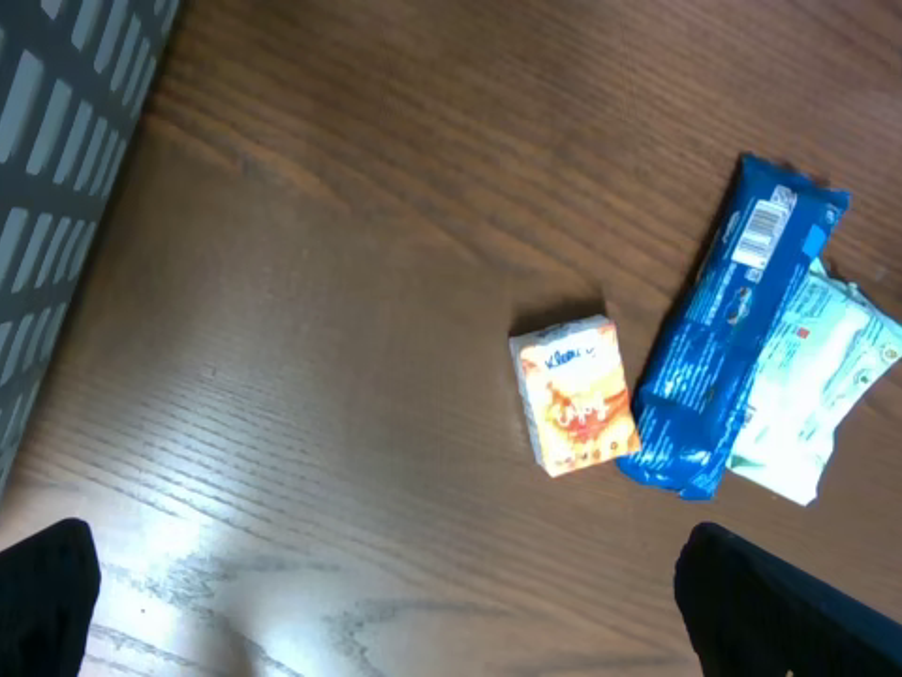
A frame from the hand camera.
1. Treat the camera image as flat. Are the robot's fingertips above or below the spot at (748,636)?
above
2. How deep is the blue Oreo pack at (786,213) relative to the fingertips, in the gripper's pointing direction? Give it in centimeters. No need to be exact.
24
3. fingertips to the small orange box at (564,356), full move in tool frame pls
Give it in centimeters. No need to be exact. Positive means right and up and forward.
(+9, -7, +21)
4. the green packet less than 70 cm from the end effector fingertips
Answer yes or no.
yes
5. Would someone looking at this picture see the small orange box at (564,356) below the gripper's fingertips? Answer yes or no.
no
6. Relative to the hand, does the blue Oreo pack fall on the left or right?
right
